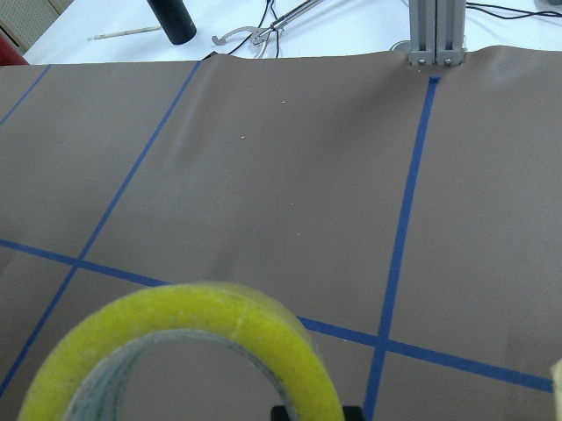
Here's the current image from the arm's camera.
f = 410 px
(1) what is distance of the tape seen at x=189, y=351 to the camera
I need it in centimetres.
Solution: I'd say 42 cm.
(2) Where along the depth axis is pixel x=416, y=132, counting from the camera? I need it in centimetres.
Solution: Estimated at 49 cm.
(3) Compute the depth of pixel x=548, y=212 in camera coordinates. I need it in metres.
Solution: Maybe 0.39 m.
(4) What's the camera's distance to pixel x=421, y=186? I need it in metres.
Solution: It's about 0.45 m away.
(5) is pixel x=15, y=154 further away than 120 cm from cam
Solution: no
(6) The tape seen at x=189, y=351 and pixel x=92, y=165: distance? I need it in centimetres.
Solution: My estimate is 37 cm.
